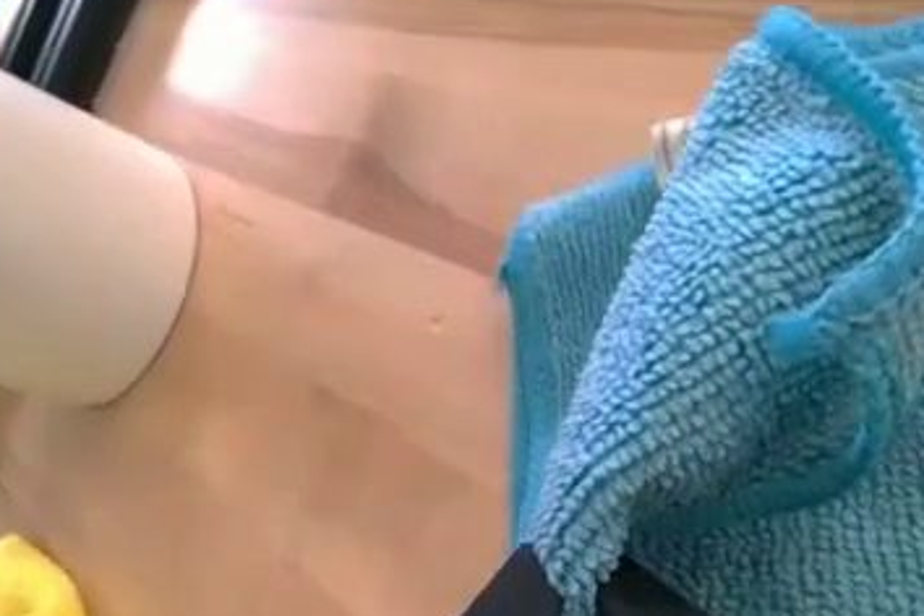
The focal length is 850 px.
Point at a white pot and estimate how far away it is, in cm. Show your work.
Pixel: (74, 197)
Edges: (69, 105), (83, 402)
Size in the image = √((83 - 69)² + (402 - 105)²) = 297 px
Physical size ≈ 9.8 cm
Depth = focal length · physical size / size in the image = 850 · 9.8 / 297 = 28.0 cm
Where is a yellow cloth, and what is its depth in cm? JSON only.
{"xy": [22, 604], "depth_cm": 27.4}
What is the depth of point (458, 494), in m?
0.196
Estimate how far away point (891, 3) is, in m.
0.159
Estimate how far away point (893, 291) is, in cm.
9.7
